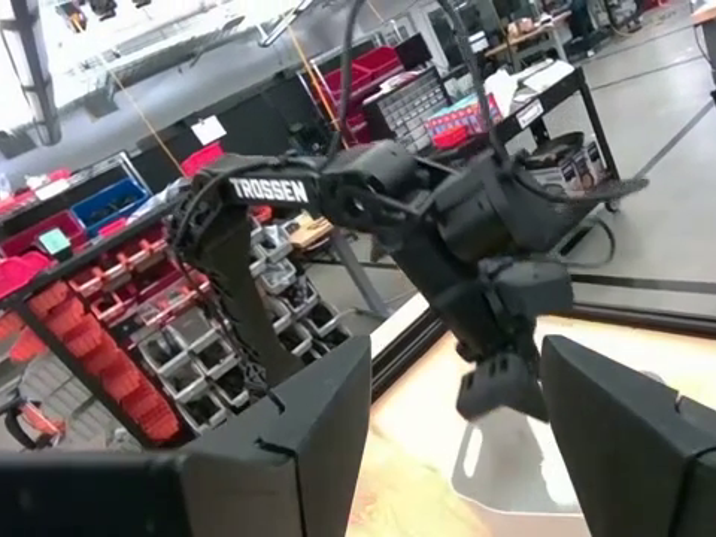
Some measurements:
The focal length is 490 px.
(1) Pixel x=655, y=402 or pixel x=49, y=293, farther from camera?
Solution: Pixel x=49, y=293.
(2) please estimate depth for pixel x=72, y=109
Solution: 15.2 feet.
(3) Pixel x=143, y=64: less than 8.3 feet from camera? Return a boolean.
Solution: False
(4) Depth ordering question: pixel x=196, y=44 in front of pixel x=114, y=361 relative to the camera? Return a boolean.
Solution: False
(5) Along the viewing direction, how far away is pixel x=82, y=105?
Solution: 15.3 feet.
